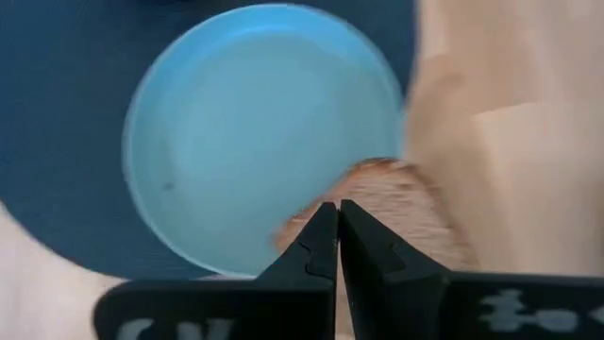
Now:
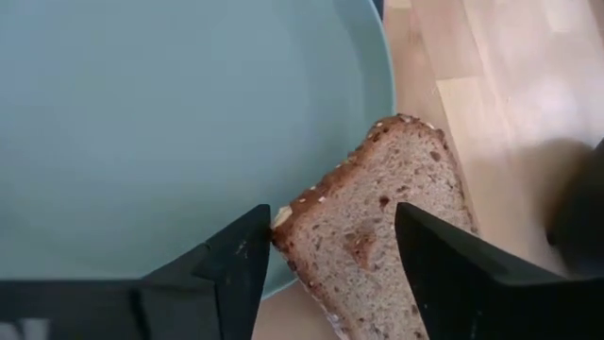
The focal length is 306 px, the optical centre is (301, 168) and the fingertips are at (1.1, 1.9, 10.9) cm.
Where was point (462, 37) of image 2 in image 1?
[514, 69]
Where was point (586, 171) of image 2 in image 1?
out of view
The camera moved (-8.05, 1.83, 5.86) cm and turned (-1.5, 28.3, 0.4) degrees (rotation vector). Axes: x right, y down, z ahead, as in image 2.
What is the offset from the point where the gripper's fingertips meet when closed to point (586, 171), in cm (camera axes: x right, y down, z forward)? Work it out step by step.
Same point in image 1: out of view, so can't triangulate
Depth ≈ 20.3 cm
Right of the camera ≈ 19.1 cm
Down from the camera ≈ 0.2 cm
From the fingertips = (right, down, depth) - fingertips = (19.1, 0.2, 20.3) - (1.1, 1.9, 10.9) = (18.0, -1.7, 9.4) cm
Between the fingers? no
